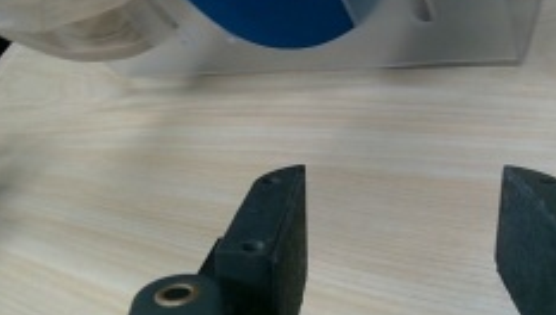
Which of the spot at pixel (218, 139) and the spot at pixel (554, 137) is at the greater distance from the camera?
The spot at pixel (218, 139).

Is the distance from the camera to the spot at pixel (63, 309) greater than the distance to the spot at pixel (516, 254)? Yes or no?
Yes.

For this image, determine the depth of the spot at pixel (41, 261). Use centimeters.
33.1cm from the camera.

